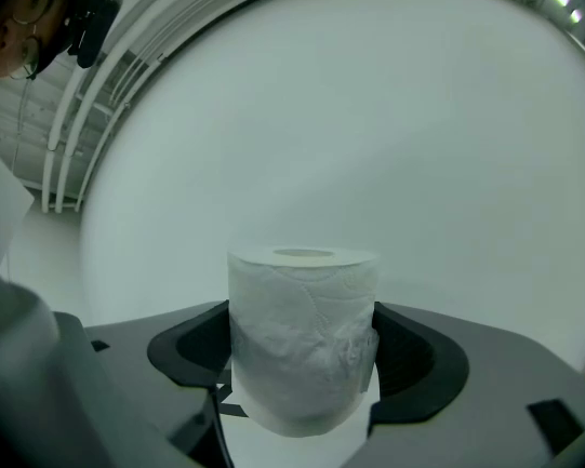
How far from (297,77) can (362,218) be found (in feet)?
0.977

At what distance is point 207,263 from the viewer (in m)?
0.265

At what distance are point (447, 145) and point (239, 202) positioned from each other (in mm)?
318

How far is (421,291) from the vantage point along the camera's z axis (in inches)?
6.14

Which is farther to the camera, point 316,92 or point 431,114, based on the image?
point 316,92

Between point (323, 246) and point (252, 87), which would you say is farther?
point (252, 87)

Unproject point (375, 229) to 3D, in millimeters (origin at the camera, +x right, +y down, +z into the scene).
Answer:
(99, -4, 179)

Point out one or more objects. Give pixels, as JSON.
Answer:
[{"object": "roll", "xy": [304, 336]}]

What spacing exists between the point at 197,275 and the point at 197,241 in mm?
60

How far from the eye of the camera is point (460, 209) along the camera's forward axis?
0.142 metres

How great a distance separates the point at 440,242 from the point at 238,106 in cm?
42.2

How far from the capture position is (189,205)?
0.292 m

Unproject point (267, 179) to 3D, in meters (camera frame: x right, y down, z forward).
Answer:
(-0.038, -0.080, 0.234)

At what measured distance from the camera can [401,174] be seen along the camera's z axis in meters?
0.170

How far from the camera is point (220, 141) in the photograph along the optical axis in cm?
28.1

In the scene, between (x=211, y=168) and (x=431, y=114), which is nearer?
(x=431, y=114)

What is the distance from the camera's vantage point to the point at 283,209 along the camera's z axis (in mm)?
222

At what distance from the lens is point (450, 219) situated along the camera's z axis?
146 mm
